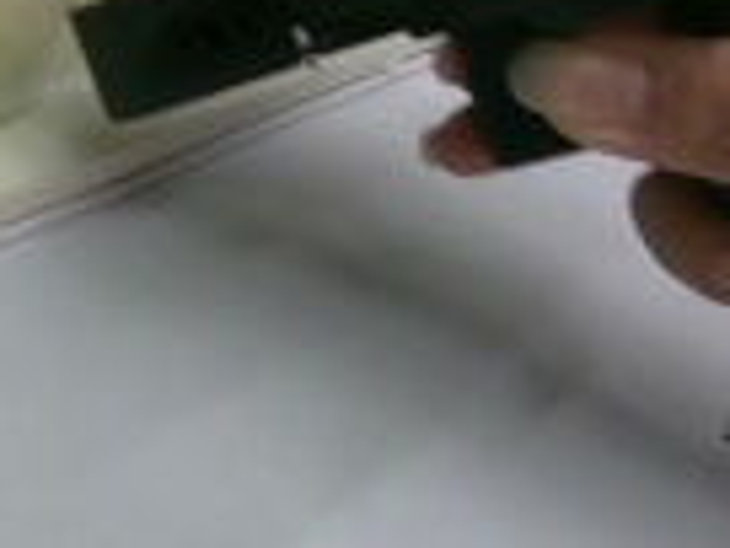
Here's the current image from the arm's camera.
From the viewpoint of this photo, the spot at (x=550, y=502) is 0.24 m away.
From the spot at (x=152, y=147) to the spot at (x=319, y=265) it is 0.05 m.
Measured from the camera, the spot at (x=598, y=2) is 0.19 m away.
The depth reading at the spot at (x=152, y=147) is 0.26 m.
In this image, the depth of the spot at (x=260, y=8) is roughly 0.21 m.
